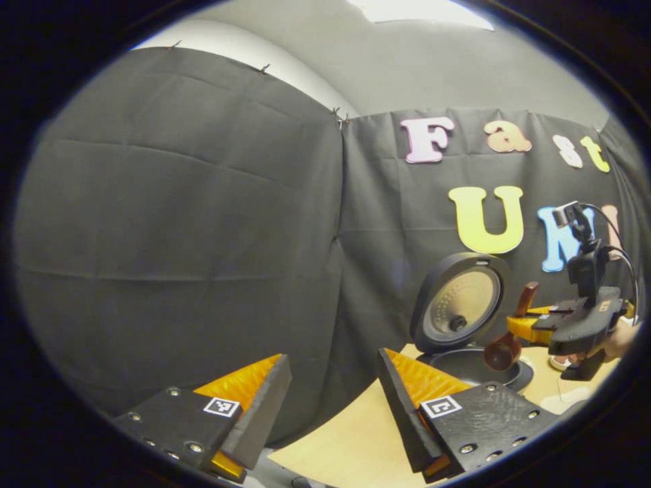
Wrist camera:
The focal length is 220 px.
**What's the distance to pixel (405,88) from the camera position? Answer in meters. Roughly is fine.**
1.91 meters

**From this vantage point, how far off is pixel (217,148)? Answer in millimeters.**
578 millimeters

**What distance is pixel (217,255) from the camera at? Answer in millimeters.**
585 millimeters

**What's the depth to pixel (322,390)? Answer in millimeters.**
865 millimeters

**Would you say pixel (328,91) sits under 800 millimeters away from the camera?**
No

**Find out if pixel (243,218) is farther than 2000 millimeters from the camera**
No

